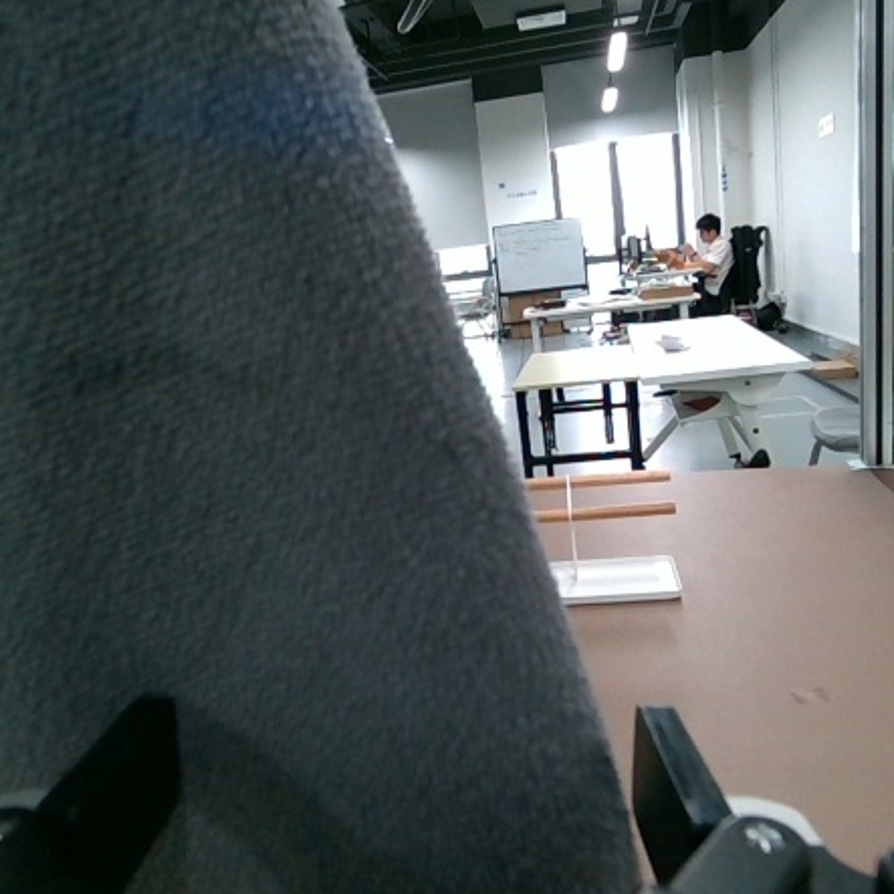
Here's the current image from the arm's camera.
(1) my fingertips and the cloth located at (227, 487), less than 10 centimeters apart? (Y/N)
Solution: Y
